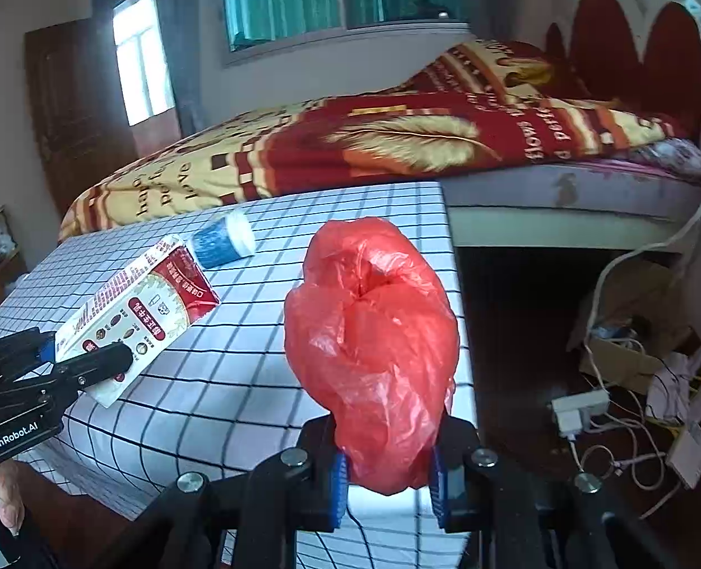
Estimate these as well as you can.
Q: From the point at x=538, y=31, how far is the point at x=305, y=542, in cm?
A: 231.8 cm.
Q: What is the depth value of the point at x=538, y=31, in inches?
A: 53.2 in.
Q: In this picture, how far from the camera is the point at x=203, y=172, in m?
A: 0.713 m.
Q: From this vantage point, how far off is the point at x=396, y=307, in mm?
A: 110 mm.
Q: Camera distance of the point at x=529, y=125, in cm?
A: 56.8 cm.
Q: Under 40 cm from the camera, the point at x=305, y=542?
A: Yes.
